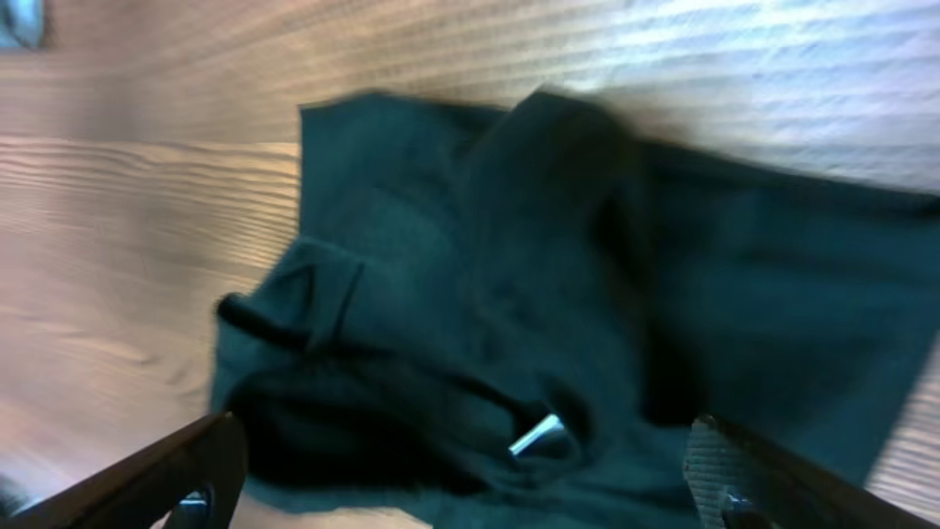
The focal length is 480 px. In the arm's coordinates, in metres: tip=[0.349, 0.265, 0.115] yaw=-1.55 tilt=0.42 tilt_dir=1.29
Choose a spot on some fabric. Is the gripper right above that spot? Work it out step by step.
Fabric: pixel (544, 266)
Where the gripper would land: (559, 297)
Gap right in the picture ≈ -0.007 m
Gap up in the picture ≈ 0.011 m
Picture right, in the arm's axes = (cos(yaw), sin(yaw)) = (cos(-1.55), sin(-1.55)) = (0.021, -1.000)
Picture up, in the arm's axes = (-sin(yaw), cos(yaw)) = (1.000, 0.021)
Move = gap right · picture right + gap up · picture up = -0.007 · (0.021, -1.000) + 0.011 · (1.000, 0.021) = (0.011, 0.007) m
Goal = tip + move = (0.349, 0.265) + (0.011, 0.007) = (0.360, 0.272) m
Length of the move = √(0.011² + 0.007²) = 0.013 m
Lined up (within 0.02 m)? 0.013 < 0.02, so yes
